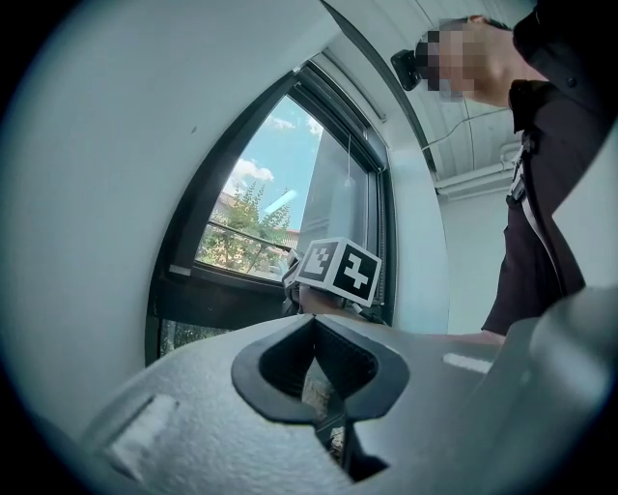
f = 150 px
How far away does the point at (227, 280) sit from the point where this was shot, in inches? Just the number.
8.7
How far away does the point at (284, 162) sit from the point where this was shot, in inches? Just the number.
18.6
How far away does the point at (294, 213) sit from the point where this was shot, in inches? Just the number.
19.7
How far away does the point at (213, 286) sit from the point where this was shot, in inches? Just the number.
8.1
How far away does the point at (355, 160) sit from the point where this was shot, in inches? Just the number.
30.4
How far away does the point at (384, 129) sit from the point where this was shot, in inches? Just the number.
37.2
